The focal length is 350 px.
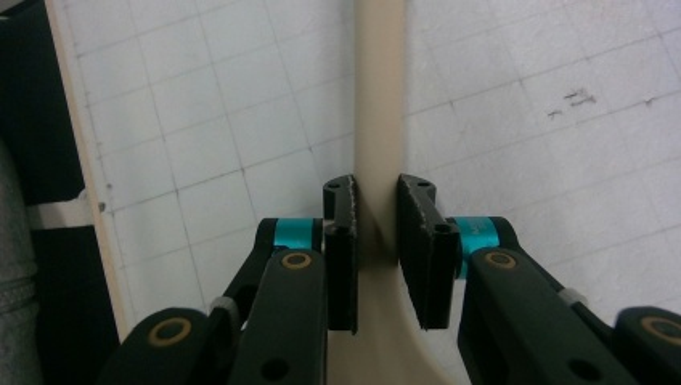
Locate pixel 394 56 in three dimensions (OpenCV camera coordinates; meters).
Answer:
(0.016, -0.039, 0.101)

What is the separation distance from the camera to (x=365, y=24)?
0.099 meters

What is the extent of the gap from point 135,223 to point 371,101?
8.8 centimetres

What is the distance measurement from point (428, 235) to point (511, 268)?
0.017 m

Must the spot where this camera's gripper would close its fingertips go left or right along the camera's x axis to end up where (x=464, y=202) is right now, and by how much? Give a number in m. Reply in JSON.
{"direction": "right", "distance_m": 0.030}

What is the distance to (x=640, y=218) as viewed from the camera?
0.106 m

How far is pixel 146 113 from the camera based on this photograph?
121mm

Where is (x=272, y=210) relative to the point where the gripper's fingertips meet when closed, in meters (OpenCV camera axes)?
(-0.031, -0.002, 0.001)

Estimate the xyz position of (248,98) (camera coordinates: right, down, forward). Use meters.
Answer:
(-0.031, -0.032, 0.119)

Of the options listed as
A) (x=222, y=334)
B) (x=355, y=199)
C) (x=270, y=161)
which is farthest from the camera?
(x=270, y=161)

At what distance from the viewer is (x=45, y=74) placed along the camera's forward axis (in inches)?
6.06

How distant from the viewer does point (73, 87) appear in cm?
12.4

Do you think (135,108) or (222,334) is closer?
(222,334)

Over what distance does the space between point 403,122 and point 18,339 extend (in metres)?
0.158

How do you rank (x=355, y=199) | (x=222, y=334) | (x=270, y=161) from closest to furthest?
(x=222, y=334) → (x=355, y=199) → (x=270, y=161)

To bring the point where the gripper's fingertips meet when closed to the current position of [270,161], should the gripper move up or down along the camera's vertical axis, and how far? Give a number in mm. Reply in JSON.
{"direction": "up", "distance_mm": 19}

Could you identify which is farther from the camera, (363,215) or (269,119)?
(269,119)

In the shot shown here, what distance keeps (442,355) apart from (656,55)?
0.382ft

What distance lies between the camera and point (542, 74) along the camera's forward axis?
4.45 inches

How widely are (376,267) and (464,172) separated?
0.143ft

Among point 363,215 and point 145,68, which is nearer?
point 363,215

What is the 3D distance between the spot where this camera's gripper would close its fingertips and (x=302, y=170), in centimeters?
2.6

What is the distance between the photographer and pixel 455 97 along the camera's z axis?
0.114 metres

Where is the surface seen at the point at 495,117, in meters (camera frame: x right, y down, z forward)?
(0.050, -0.024, 0.112)

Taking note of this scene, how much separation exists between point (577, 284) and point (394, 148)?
0.229ft

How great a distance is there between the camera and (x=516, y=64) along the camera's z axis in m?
0.114

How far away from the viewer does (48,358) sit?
13.5 cm
